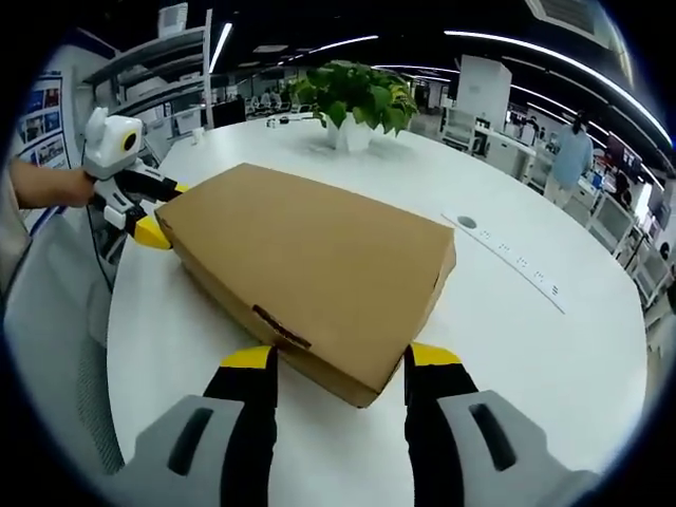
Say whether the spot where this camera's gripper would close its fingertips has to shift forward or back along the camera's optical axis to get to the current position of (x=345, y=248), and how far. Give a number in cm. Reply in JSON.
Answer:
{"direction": "forward", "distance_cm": 2.5}

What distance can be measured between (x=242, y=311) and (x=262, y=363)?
0.055 metres

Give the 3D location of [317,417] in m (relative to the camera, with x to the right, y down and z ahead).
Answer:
(-0.018, 0.134, 0.141)

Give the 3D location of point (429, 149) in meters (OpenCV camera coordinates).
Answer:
(0.351, -0.392, 0.758)

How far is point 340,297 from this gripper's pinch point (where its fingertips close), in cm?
3.1

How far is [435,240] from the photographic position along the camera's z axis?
0.533 feet

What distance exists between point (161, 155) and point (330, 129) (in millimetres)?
893

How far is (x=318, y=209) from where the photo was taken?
19.0cm

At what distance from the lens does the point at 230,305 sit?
145 mm

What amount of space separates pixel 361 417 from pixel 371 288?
113 mm

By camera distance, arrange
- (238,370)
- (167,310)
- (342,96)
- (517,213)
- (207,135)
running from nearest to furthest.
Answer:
(238,370) < (167,310) < (517,213) < (342,96) < (207,135)

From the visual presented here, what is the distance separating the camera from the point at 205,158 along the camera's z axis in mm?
654

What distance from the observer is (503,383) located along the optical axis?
0.148m

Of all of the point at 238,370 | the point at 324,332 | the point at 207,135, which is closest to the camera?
the point at 238,370

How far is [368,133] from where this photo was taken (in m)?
0.636

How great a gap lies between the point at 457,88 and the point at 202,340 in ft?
19.951

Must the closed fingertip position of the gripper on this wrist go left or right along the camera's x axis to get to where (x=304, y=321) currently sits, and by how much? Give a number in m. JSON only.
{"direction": "left", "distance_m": 0.029}

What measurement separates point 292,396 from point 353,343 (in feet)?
0.336

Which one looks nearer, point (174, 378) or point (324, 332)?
point (324, 332)

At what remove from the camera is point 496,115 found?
3.387m

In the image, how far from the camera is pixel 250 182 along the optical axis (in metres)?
0.239

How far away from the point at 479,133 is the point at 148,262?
358.1 centimetres

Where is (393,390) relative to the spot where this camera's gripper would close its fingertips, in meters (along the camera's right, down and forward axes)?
(0.035, 0.064, 0.031)

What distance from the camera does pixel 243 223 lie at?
0.577ft

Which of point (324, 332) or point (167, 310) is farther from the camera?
point (167, 310)

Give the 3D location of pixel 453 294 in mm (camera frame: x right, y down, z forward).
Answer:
(138, 53, 240)

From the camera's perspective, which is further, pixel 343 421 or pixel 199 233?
pixel 199 233
